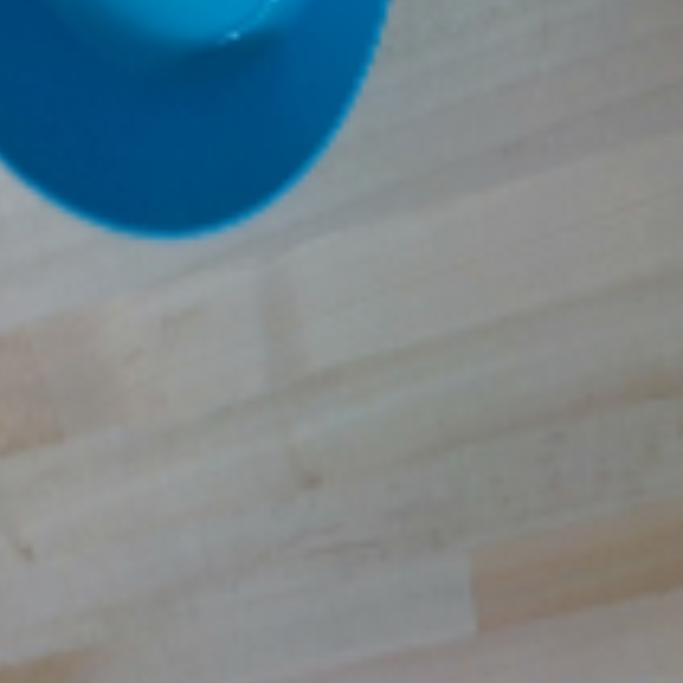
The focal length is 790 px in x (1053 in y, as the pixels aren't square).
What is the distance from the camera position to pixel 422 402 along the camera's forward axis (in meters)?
0.268

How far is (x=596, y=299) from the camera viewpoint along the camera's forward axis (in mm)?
254

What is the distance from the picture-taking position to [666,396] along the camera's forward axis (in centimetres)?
26.8

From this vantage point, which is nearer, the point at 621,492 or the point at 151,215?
the point at 151,215

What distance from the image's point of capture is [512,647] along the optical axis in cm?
31.3

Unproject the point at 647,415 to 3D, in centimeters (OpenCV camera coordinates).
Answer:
(10.4, 1.9, 27.1)

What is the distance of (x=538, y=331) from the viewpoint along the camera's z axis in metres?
0.258

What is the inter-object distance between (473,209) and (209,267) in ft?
0.270

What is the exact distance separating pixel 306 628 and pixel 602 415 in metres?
0.127

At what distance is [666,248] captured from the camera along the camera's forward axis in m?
0.247

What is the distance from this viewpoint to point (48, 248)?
0.246m

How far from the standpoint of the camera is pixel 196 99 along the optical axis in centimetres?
21.0

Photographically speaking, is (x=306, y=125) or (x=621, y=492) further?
(x=621, y=492)

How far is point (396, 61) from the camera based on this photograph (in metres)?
0.225

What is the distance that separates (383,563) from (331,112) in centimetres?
15.0

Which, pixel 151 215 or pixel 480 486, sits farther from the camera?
pixel 480 486

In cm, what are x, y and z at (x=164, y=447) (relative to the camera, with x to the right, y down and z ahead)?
(-6.1, 2.8, 27.5)

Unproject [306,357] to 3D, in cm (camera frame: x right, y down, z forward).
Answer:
(-1.2, 0.4, 26.1)

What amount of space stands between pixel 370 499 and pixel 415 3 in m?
0.129

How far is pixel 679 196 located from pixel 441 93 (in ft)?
0.251

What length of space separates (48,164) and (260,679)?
18.9cm
